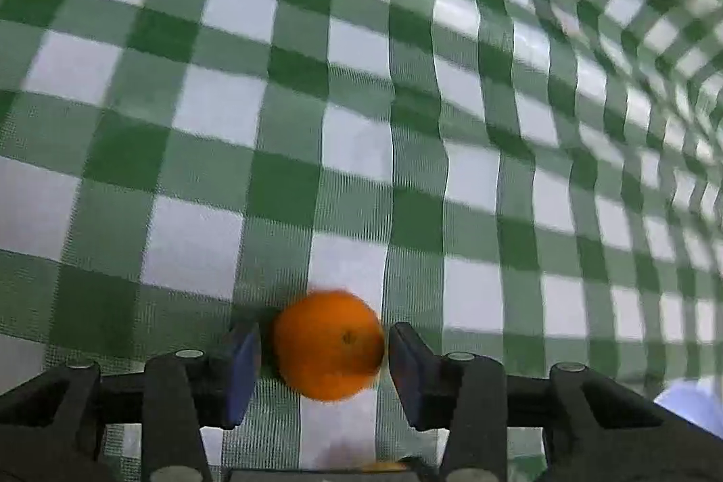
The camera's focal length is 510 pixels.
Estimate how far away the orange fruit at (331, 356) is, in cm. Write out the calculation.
Physical size ≈ 3.6 cm
Opposite edges: (316, 292), (341, 398)
Size in the image = √((341 − 316)² + (398 − 292)²) = 109 px
Depth = focal length × physical size / size in the image = 510 × 3.6 / 109 = 16.8 cm
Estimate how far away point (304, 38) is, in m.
0.23
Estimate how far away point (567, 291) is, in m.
0.24
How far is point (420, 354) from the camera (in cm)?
11.2
